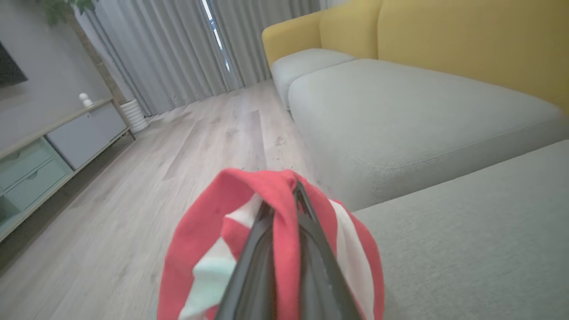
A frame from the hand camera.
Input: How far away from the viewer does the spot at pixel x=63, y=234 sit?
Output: 1.23 m
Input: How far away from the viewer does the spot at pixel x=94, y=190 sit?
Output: 1.63 m
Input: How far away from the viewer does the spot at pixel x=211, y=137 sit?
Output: 1.91 m
